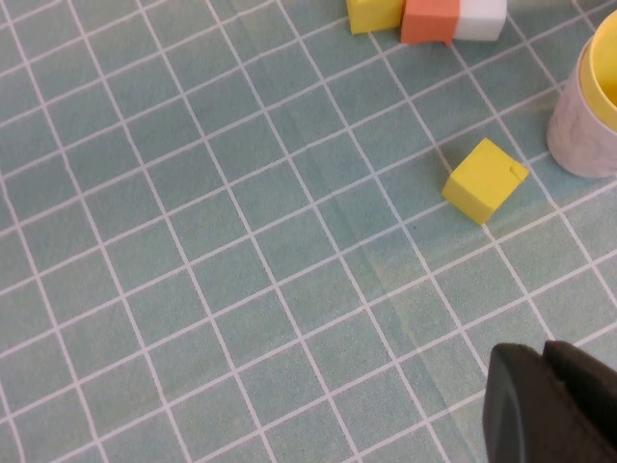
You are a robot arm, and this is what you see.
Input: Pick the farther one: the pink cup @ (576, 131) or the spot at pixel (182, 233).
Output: spot at pixel (182, 233)
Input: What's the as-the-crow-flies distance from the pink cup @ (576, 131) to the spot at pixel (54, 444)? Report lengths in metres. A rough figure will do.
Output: 0.38
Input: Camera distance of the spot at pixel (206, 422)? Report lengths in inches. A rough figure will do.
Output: 15
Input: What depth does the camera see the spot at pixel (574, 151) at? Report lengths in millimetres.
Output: 369
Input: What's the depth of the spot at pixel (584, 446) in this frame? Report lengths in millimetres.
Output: 79
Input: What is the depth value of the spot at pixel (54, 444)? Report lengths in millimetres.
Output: 377
